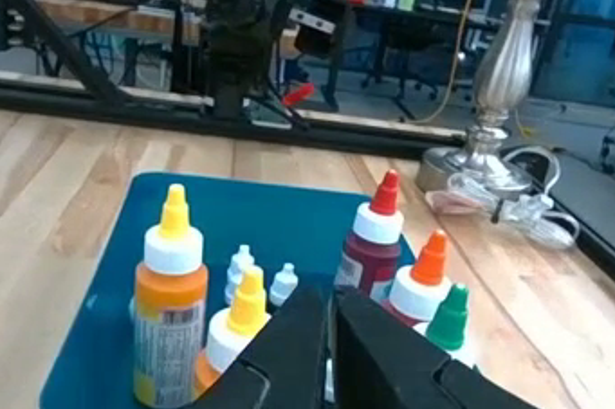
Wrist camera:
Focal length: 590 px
### Pushing the red-capped food coloring bottle at (370, 253) in a straight line until it touches the yellow bottle at (170, 272): which way does the red-capped food coloring bottle at (370, 253) travel in the camera's view, right or left?
Options: left | right
left

### If every pixel's x is replaced by the image width minus x, which side of the yellow cap at (246, 310) does the red-capped food coloring bottle at (370, 253) land on, right or left?
Options: left | right
left

